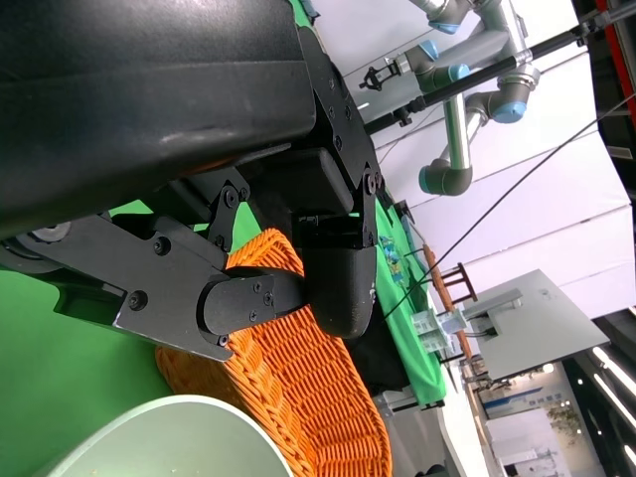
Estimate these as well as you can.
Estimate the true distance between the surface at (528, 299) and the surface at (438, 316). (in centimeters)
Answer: I get 67.2 cm.
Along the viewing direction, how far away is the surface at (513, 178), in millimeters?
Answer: 2002 mm, roughly.
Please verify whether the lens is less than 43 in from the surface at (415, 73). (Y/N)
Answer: N
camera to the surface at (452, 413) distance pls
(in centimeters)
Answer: The depth is 115.4 cm.
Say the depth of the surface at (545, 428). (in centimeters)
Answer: Depth: 477.8 cm.
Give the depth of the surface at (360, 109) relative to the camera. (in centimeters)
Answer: Somewhere near 165.0 cm.
